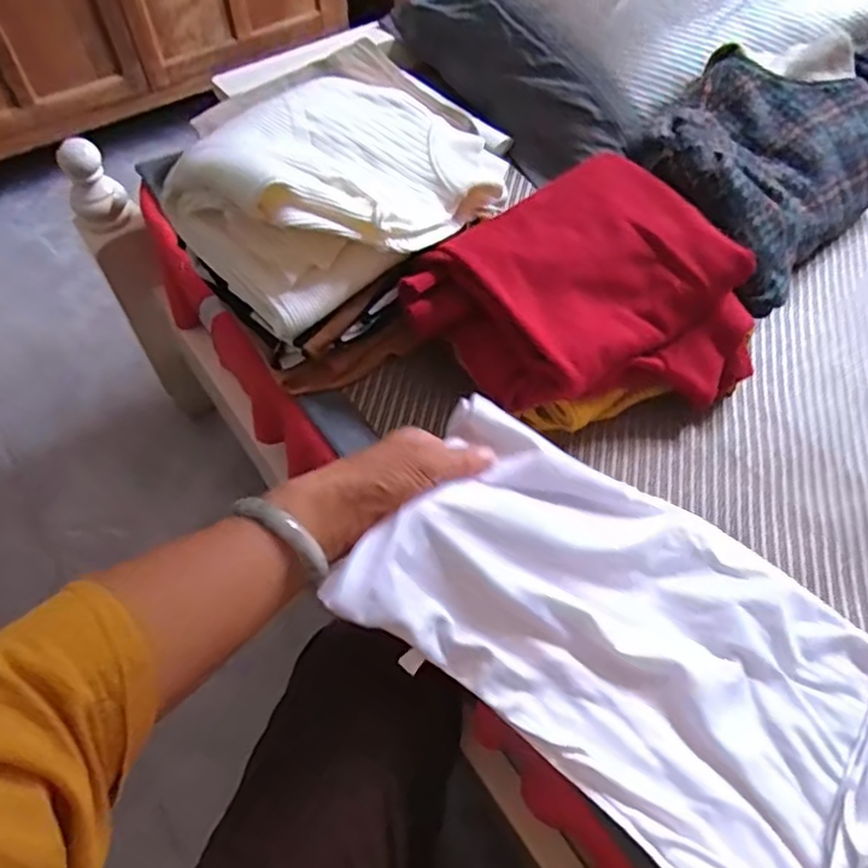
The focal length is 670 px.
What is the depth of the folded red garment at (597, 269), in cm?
56.7
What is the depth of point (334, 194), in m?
0.531
